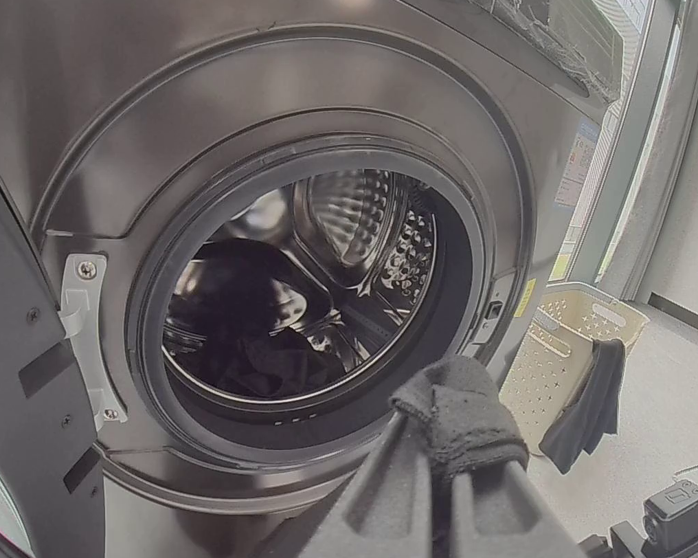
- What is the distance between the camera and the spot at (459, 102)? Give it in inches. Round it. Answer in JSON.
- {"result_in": 9}
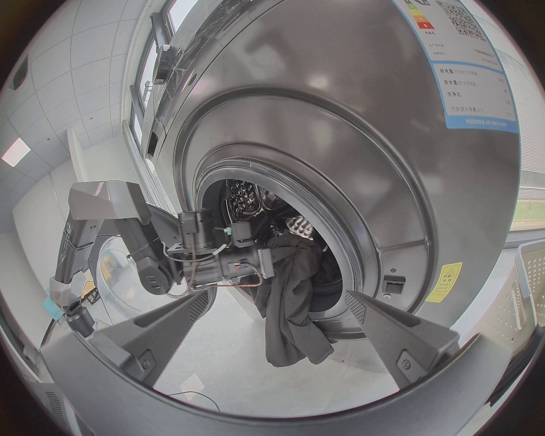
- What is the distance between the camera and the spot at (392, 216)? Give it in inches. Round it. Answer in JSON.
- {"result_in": 4}
